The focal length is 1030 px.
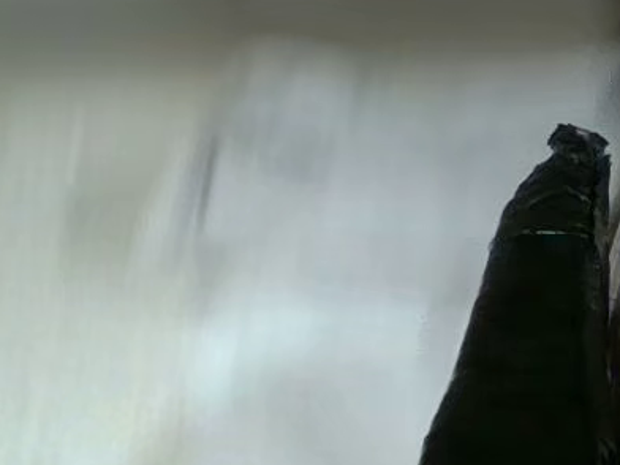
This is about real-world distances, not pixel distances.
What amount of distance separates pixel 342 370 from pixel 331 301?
2.9 cm

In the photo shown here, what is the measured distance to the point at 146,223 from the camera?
0.44 meters

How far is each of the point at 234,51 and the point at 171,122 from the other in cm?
4.3

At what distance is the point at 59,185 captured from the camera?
0.45 meters

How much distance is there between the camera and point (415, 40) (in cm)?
46.2

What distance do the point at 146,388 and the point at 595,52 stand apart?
9.18 inches

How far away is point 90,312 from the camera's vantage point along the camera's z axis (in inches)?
16.68

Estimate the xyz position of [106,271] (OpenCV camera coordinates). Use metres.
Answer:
(-0.077, 0.015, 0.432)

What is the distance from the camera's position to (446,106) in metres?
0.44

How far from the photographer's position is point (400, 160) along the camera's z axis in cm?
43.6

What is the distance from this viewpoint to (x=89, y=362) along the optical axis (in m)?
0.41

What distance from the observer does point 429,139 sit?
1.431 feet

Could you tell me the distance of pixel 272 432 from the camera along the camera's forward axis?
0.39 meters

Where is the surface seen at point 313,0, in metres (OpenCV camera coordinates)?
(0.004, -0.103, 0.476)

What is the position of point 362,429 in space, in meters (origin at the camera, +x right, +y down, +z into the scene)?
(0.021, 0.072, 0.386)
